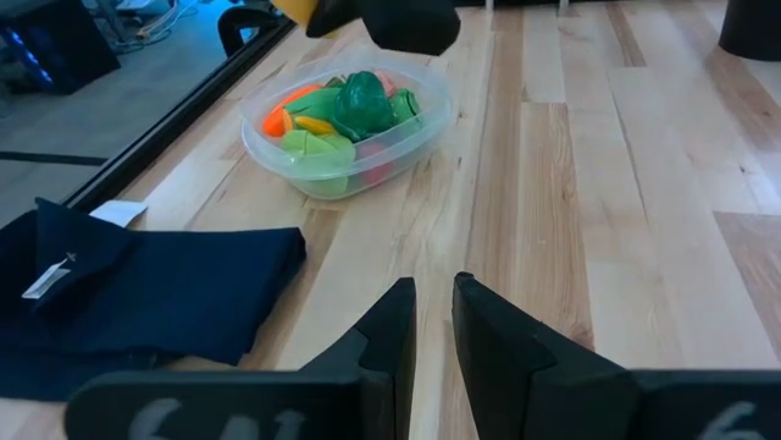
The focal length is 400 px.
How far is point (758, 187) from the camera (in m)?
0.286
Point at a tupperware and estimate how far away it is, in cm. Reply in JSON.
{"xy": [326, 176], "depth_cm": 29.0}
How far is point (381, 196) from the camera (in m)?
0.324
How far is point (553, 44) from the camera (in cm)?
49.2
